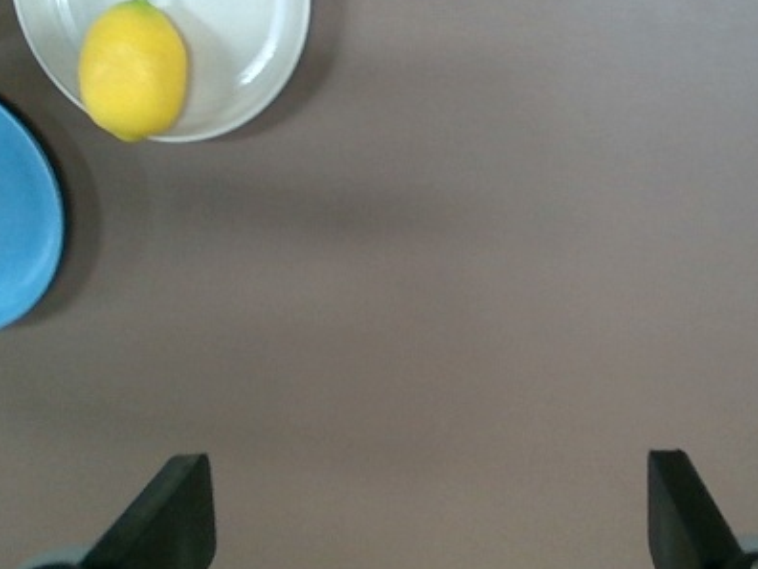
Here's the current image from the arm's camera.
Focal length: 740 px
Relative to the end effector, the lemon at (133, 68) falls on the left.
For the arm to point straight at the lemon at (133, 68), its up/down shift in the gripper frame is 10.1 cm up.
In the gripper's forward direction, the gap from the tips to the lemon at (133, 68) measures 29.4 cm.
